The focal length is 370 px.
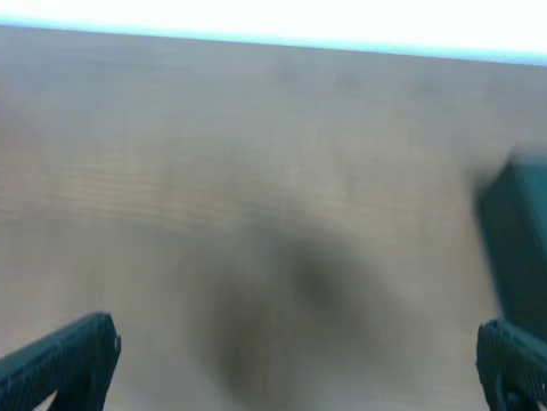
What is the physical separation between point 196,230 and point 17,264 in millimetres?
155

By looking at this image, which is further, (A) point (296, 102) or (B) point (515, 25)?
(B) point (515, 25)

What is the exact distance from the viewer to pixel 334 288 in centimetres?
31.9

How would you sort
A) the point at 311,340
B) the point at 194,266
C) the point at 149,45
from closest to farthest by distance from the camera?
the point at 311,340, the point at 194,266, the point at 149,45

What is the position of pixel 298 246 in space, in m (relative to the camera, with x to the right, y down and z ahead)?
(0.023, 0.038, 0.343)

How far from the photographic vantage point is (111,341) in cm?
9.7

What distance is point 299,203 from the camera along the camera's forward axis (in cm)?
37.1

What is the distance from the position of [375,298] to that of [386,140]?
0.629ft

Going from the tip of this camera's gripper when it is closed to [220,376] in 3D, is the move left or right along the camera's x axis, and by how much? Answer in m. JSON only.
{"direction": "left", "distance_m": 0.045}

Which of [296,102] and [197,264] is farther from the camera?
[296,102]

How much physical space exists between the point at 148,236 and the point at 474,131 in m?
0.382

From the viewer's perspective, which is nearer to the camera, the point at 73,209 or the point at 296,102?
the point at 73,209

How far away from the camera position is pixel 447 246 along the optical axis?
0.341 m

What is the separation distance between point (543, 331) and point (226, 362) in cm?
23.6

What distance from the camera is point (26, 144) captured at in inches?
16.47

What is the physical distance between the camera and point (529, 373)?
71 millimetres

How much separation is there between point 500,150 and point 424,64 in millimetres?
170

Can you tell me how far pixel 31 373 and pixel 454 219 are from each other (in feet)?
1.196

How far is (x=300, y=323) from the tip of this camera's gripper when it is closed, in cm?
21.7

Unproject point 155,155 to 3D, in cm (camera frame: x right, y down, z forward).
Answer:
(-12.6, -5.3, 40.8)

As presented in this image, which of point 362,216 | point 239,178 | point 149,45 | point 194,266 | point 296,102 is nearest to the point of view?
point 194,266

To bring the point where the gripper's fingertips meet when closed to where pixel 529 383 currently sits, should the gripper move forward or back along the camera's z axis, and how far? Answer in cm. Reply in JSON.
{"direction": "back", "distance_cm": 2.4}

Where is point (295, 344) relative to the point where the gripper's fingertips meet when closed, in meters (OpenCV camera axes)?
(0.012, 0.076, 0.198)

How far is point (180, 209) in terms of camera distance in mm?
367

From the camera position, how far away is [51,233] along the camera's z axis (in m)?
0.353

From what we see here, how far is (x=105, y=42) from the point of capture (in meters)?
0.530

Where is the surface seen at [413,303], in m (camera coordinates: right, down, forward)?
(0.120, 0.084, 0.310)
